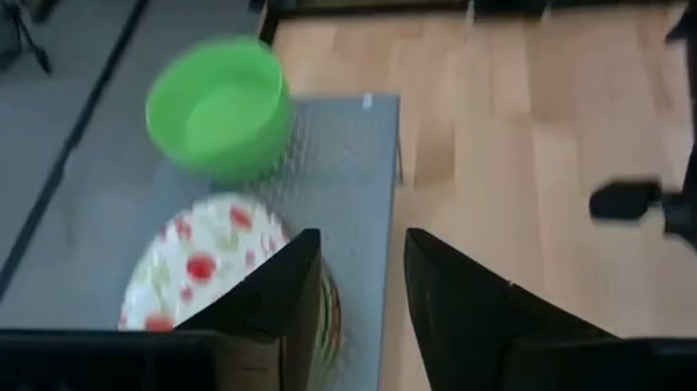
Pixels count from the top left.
To get my fingers lined up with the single green bowl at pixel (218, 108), which way and how far do I move sideways, in m?
=> 0.11 m to the left
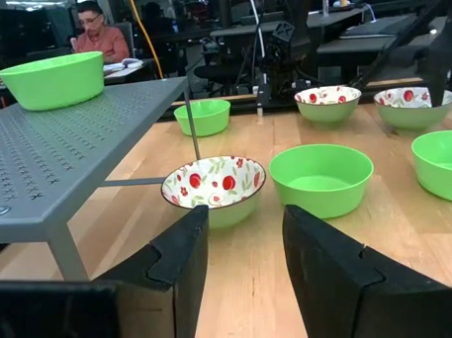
To get my fingers lined up with the patterned bowl at pixel (213, 184), which way and how far do I move sideways, in m?
=> 0.02 m to the left
